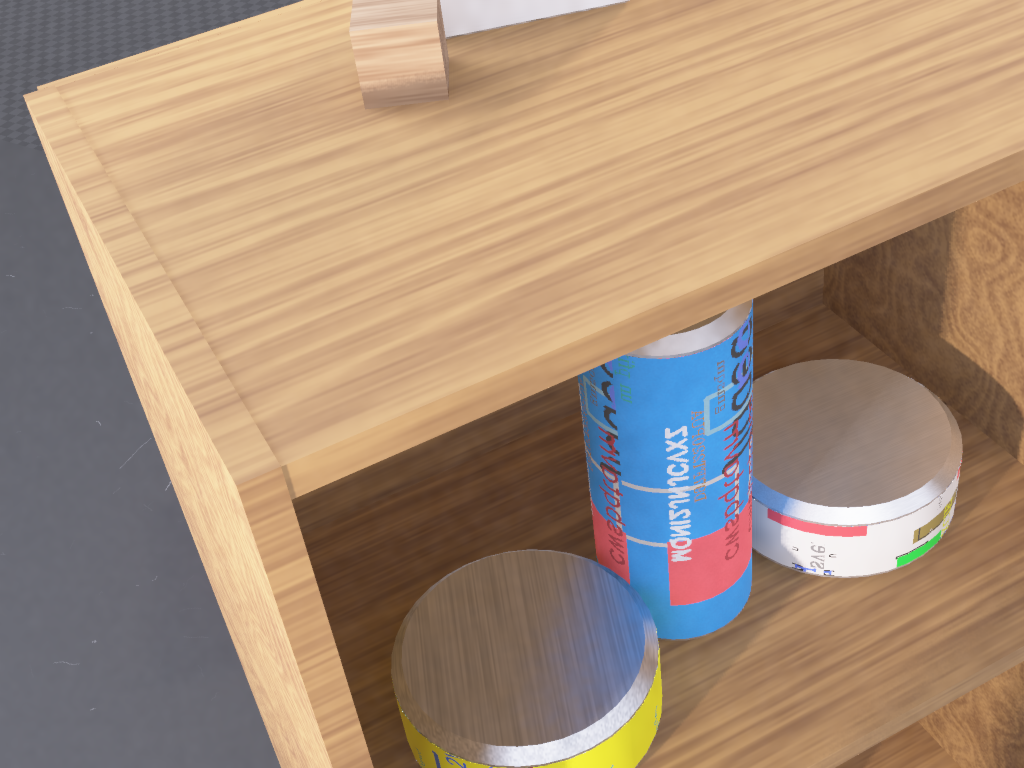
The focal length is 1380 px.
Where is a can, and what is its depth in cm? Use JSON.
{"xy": [850, 468], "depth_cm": 47.5}
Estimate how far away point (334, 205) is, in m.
0.326
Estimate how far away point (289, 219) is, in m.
0.324
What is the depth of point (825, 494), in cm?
46.7
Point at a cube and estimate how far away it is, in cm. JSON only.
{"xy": [400, 51], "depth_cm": 34.9}
